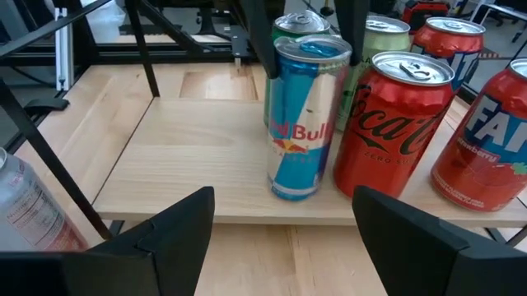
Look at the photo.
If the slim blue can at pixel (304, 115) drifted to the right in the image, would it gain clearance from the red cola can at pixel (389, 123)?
No.
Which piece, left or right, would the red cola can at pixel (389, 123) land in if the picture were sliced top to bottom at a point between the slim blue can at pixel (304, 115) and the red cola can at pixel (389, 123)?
Right.
